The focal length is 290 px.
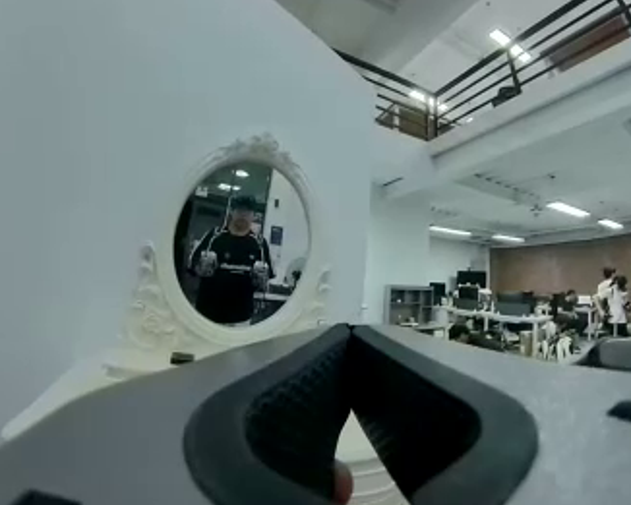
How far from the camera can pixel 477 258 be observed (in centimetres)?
596.5

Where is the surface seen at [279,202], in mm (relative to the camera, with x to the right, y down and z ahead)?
(-131, -179, 1041)

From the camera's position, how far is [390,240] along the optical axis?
171.59 inches

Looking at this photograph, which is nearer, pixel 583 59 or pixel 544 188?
pixel 583 59

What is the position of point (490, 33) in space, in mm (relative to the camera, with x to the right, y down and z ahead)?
(2968, -3589, 3505)

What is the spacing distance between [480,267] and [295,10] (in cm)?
648.6

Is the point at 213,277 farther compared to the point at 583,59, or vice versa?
the point at 583,59

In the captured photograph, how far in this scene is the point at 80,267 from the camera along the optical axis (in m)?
0.790

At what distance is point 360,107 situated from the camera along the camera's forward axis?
1175 mm

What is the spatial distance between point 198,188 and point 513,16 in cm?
530.4

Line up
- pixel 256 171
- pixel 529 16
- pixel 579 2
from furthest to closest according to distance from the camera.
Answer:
pixel 529 16 → pixel 579 2 → pixel 256 171

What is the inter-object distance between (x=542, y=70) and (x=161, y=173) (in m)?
3.334

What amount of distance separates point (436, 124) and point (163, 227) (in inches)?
136.17

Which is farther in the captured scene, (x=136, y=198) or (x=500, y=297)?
(x=500, y=297)

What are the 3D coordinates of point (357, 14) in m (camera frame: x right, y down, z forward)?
(0.662, -4.061, 3.921)

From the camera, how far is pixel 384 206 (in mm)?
4349

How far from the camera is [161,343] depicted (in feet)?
2.805

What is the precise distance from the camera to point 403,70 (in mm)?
4423

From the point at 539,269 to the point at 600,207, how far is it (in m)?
1.934

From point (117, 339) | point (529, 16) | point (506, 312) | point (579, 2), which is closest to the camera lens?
point (117, 339)

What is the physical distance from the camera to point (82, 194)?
2.566 ft

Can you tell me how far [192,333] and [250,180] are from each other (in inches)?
21.14

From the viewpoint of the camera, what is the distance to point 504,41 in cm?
355.7
